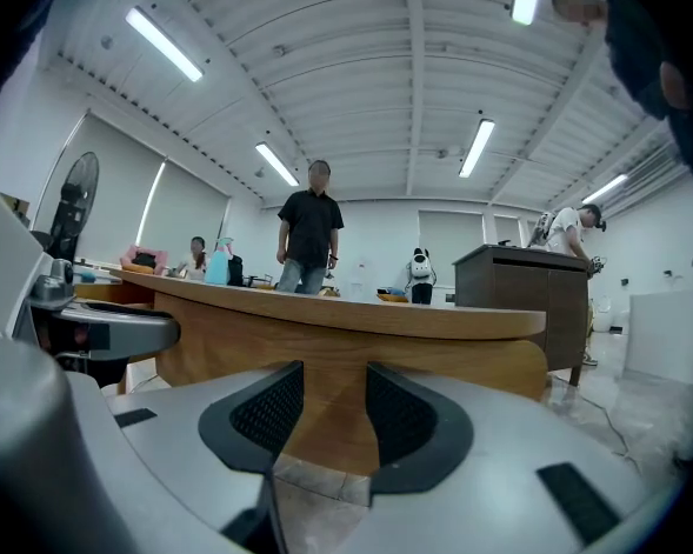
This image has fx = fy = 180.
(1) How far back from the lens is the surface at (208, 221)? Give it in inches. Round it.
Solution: 120 in
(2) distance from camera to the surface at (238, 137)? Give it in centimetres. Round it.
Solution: 215 cm
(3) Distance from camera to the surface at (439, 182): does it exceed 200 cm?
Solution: yep
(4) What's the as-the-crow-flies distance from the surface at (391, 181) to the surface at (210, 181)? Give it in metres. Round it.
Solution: 3.69 m
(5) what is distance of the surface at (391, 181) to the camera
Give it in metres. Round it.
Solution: 3.30 m
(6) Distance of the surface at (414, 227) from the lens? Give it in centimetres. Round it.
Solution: 353 cm
